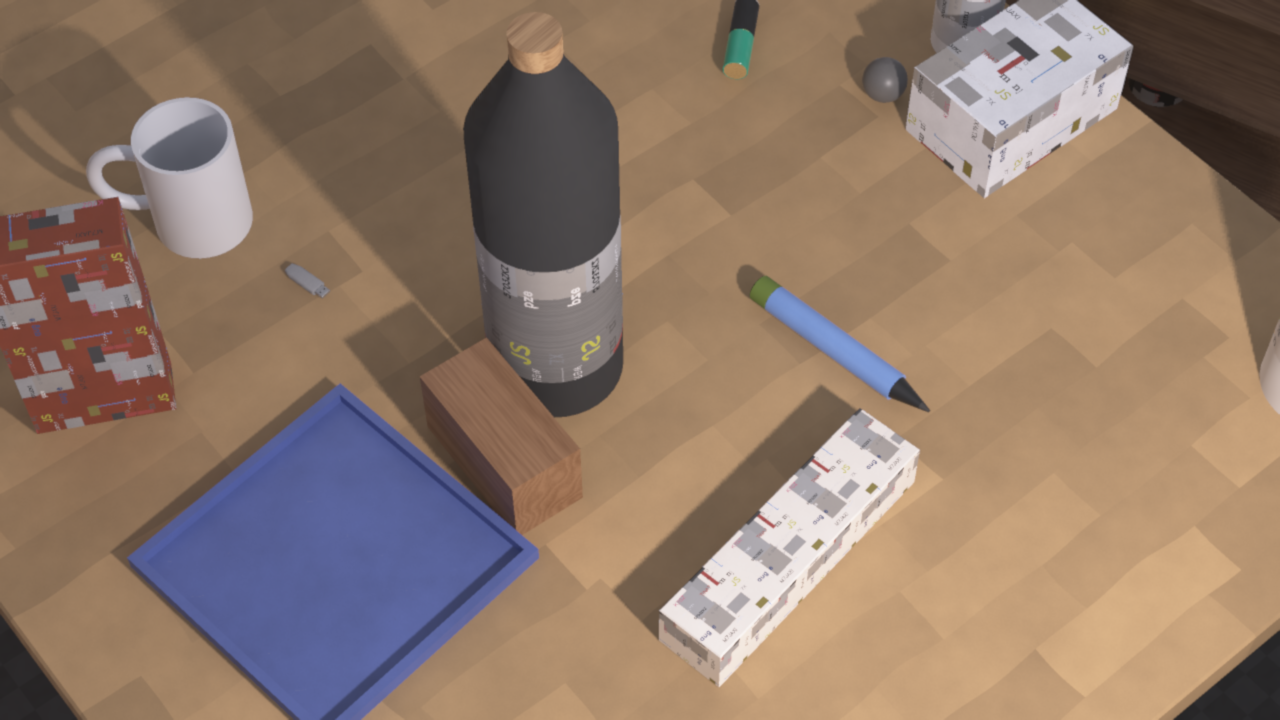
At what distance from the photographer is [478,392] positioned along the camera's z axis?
4.480 feet

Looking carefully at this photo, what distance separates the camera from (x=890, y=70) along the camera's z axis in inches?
60.95

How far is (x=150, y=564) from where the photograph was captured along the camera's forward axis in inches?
53.55

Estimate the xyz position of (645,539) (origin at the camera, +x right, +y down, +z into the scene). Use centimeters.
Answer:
(0.3, 11.1, 137.1)

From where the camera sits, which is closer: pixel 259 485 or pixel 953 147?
pixel 259 485

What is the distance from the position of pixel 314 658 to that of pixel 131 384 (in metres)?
0.218

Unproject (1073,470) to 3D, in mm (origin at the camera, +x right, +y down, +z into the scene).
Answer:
(273, 70, 1398)

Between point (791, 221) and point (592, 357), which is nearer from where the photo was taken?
point (592, 357)

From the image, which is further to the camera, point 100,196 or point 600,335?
point 100,196

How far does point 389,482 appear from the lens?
1393 mm

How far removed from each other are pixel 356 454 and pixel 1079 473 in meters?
0.456

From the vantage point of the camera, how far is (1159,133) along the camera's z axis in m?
1.555

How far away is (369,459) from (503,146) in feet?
0.887

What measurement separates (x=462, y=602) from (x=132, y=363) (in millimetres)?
255

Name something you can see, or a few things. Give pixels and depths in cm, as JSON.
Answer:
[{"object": "box", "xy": [1016, 89], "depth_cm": 149.1}]

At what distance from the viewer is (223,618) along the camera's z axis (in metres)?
1.339

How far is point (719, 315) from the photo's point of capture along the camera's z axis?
1.468 m

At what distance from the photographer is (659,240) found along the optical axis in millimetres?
1504
